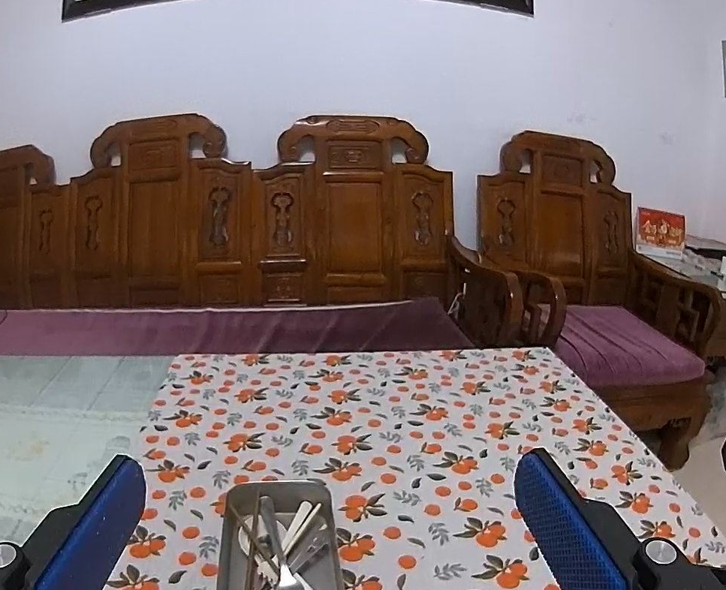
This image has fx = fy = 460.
**Question:** So how far away from us is the carved wooden sofa at [212, 237] in this picture?
**Answer:** Roughly 1.54 m.

**Question:** What's the depth of the orange-print cloth at [408, 432] in this frame?
**Answer:** Roughly 0.71 m.

**Question:** How much distance separates the camera from point [521, 219]?
**Answer:** Roughly 1.66 m.

**Question:** What is the depth value of point [350, 4]?
**Answer:** Roughly 1.44 m.

**Question:** Find the distance between the carved wooden sofa at [212, 237] and the orange-print cloth at [408, 432].
**Answer:** Roughly 1.10 m.

**Question:** Estimate depth: point [478, 329].
**Answer:** Roughly 1.32 m.

**Question:** How far away does point [435, 37] sit from the point where this was shot?
**Answer:** Roughly 1.50 m.

**Question:** I need the actual distance from point [350, 4] to point [191, 368], not the on-screen one.
**Answer:** Roughly 1.37 m.

